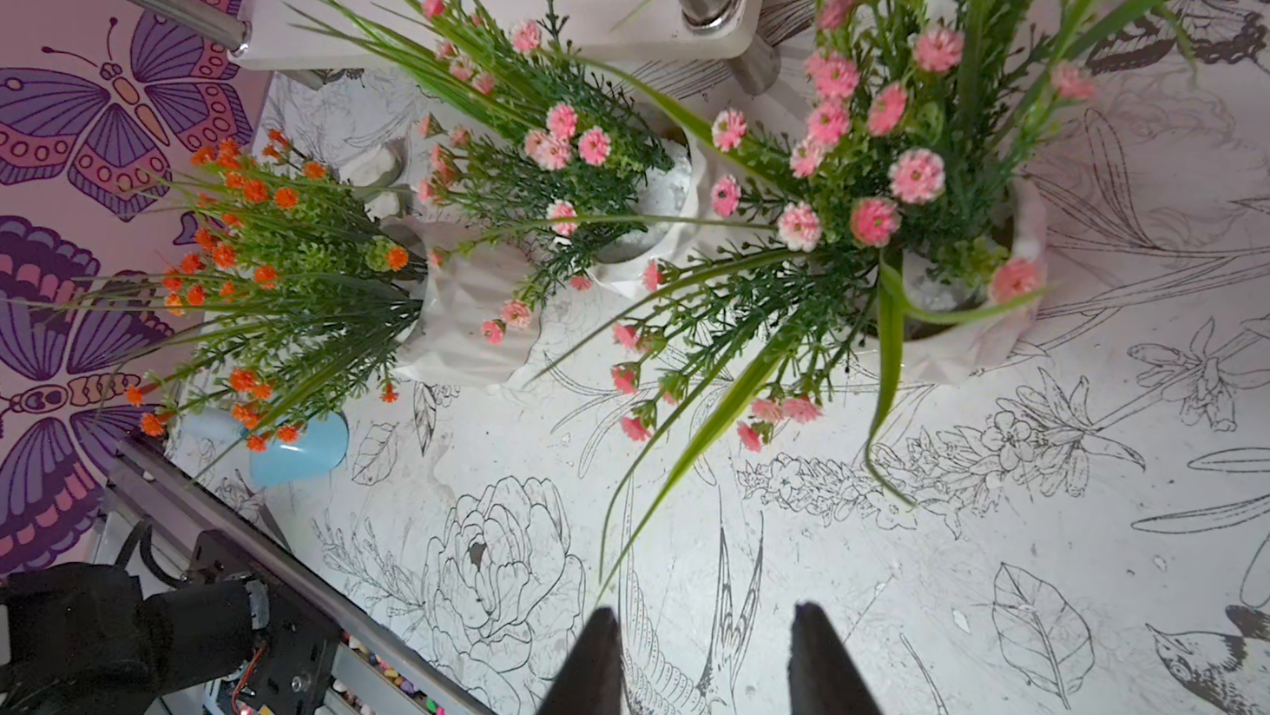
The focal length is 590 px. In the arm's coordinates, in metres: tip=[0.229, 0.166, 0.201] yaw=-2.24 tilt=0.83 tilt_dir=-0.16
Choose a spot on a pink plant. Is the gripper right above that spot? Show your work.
Pink plant: pixel (917, 172)
Spot straight below the gripper: (907, 528)
Gap right in the picture ≈ 0.033 m
Gap up in the picture ≈ 0.085 m
Picture right, in the arm's axes = (cos(yaw), sin(yaw)) = (cos(-2.24), sin(-2.24)) = (-0.620, -0.784)
Picture up, in the arm's axes = (-sin(yaw), cos(yaw)) = (0.784, -0.620)
Move = gap right · picture right + gap up · picture up = 0.033 · (-0.620, -0.784) + 0.085 · (0.784, -0.620) = (0.046, -0.079) m
New position = tip + move = (0.229, 0.166) + (0.046, -0.079) = (0.275, 0.087) m
Distance to move = √(0.046² + (-0.079)²) = 0.091 m
Lined up (within 0.02 m)? 0.091 ≥ 0.02, so no
